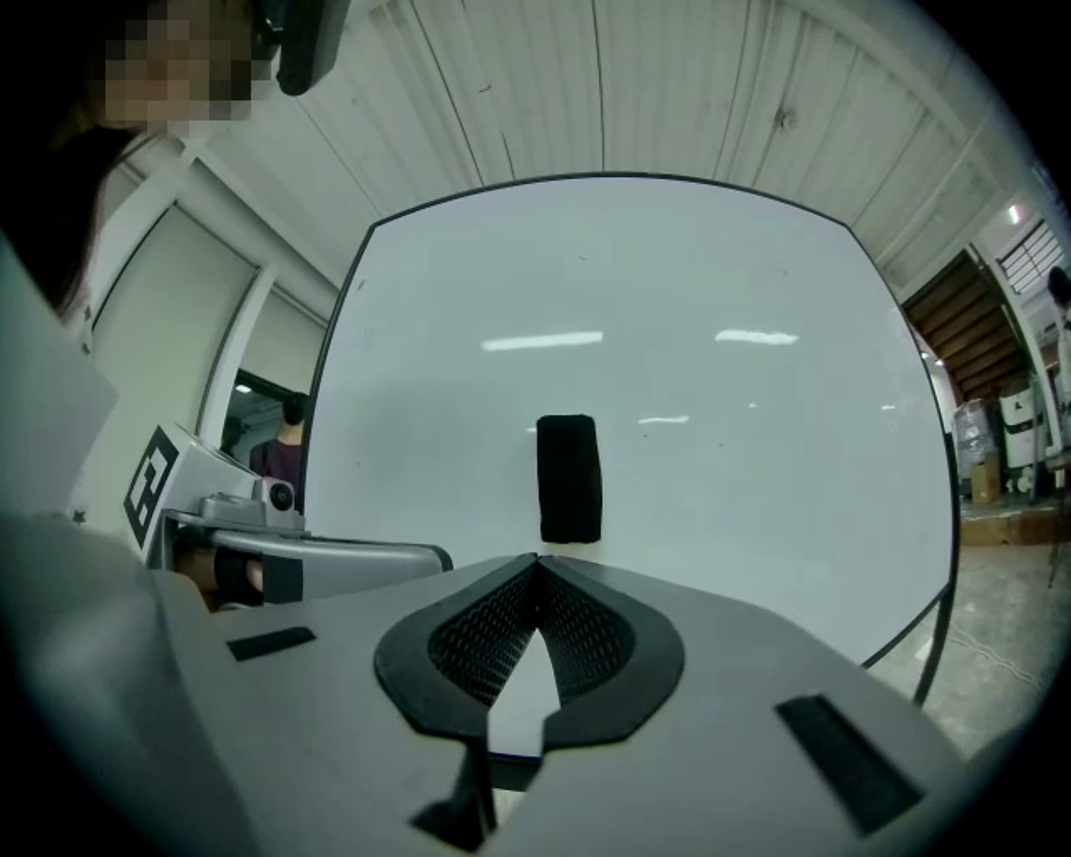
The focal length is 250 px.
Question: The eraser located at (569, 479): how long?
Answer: I make the eraser located at (569, 479) about 5.0 inches.

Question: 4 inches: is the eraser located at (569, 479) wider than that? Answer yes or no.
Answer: no

